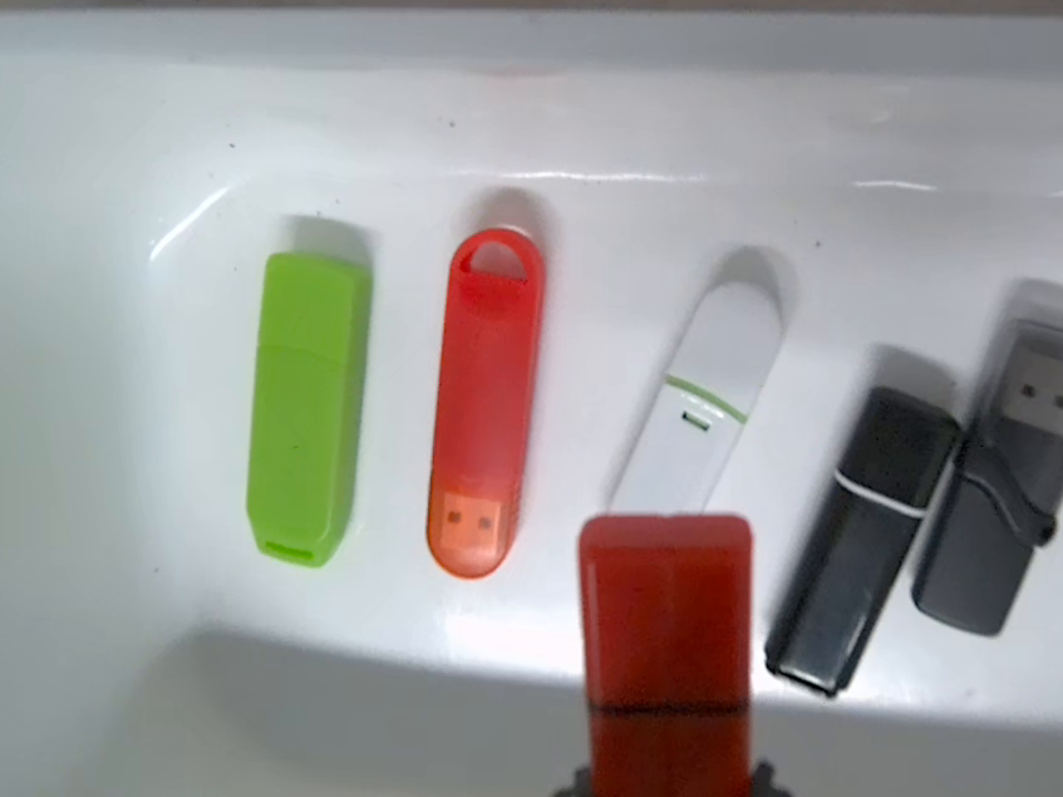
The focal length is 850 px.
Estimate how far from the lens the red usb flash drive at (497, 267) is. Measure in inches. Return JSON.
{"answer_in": 6.1}
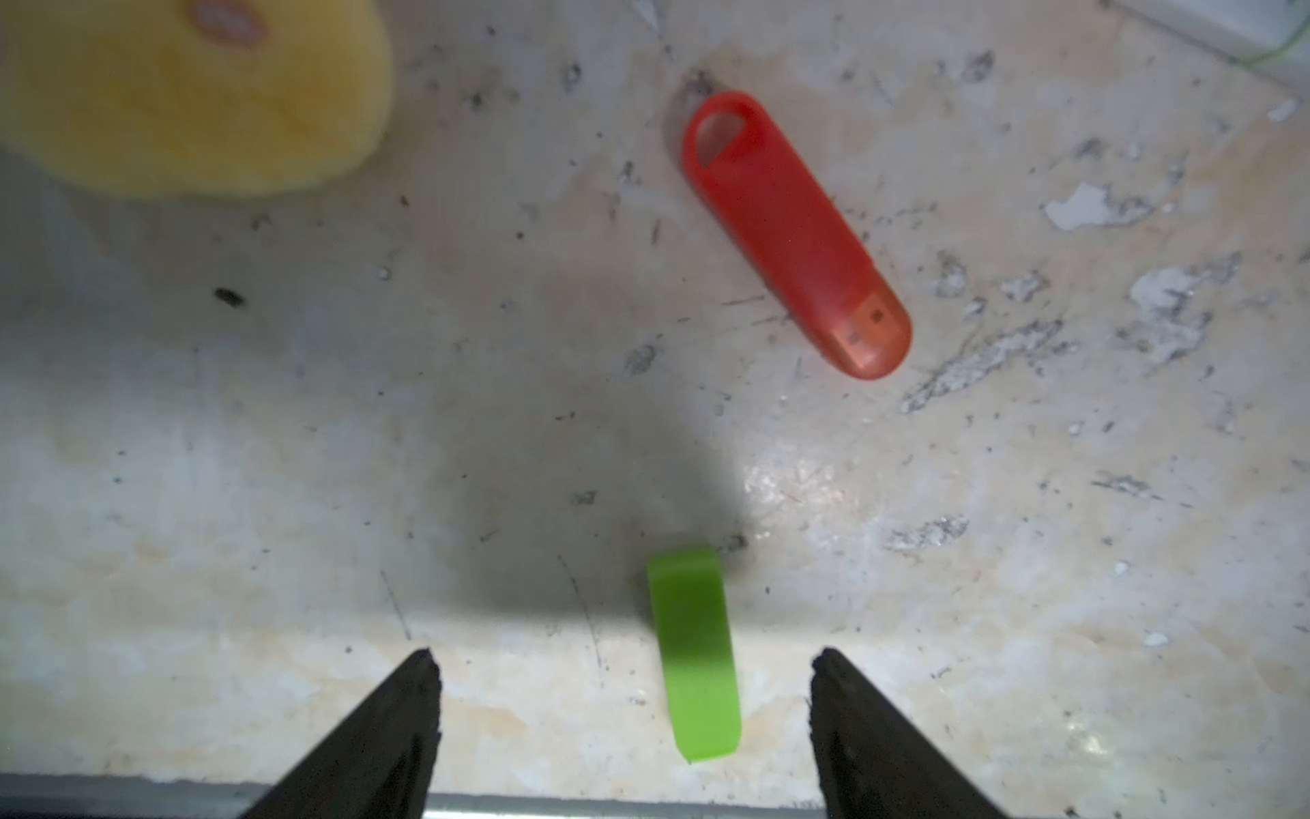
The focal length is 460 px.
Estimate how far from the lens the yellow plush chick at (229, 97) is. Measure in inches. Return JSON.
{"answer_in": 2.6}
